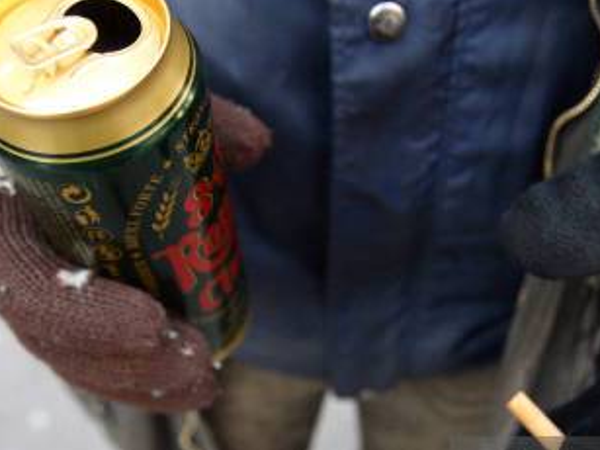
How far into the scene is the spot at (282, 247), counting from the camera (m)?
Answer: About 0.550m.
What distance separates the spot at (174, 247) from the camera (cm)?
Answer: 43.1cm from the camera.
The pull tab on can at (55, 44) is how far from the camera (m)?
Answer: The camera is 0.387m from the pull tab on can at (55, 44).
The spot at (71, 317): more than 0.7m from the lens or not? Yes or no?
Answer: No.
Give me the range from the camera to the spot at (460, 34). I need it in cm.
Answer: Estimated at 46.6cm.
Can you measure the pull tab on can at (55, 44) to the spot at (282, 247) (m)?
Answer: Best guess: 0.179m.
